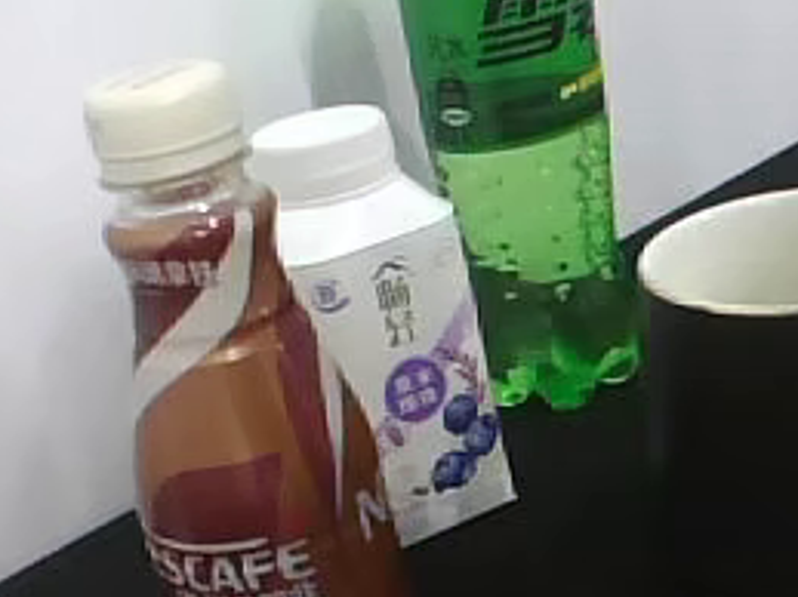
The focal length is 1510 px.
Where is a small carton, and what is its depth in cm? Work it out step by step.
Position in the image: (402, 315)
Edge pixels: (315, 112), (484, 515)
Apparent size = √((484 − 315)² + (515 − 112)²) = 437 px
Real size ≈ 12.5 cm
Depth = focal length × real size / apparent size = 1510 × 12.5 / 437 = 43.2 cm
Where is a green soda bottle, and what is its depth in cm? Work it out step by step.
Position in the image: (503, 100)
Edge pixels: (419, 98), (602, 72)
Apparent size = √((602 − 419)² + (98 − 72)²) = 185 px
Real size ≈ 5.7 cm
Depth = focal length × real size / apparent size = 1510 × 5.7 / 185 = 46.5 cm
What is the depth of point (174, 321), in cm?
31.6
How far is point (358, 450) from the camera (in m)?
0.333
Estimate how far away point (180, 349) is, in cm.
31.8
